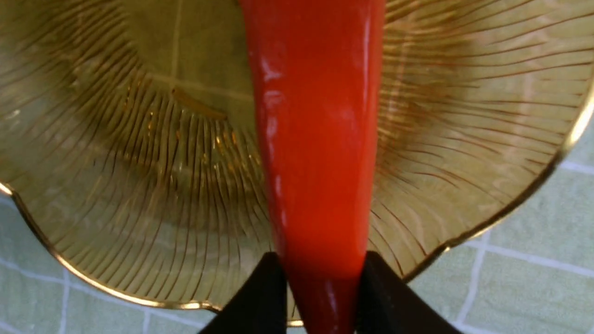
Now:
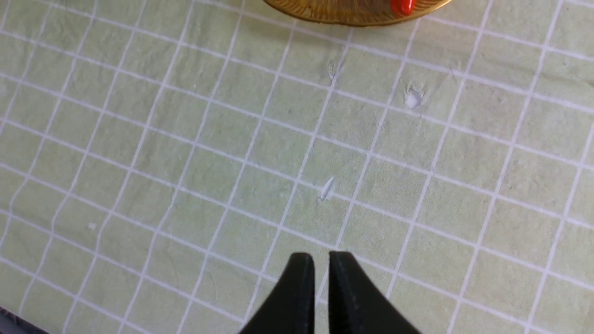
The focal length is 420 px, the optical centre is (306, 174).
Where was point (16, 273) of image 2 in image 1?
out of view
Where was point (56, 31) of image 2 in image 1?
out of view
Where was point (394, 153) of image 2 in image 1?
out of view
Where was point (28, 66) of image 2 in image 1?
out of view
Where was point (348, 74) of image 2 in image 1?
hidden
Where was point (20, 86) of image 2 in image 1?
out of view
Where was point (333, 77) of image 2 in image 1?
hidden
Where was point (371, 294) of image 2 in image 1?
on the gripper
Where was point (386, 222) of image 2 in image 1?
out of view
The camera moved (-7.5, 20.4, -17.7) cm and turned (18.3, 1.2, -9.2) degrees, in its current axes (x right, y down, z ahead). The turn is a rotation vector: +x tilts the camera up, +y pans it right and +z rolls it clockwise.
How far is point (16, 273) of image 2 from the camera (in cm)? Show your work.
In image 1: out of view, so can't triangulate
Estimated depth ≈ 37.6 cm
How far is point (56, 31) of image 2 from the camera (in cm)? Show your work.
In image 1: out of view, so can't triangulate
Estimated depth ≈ 40.7 cm
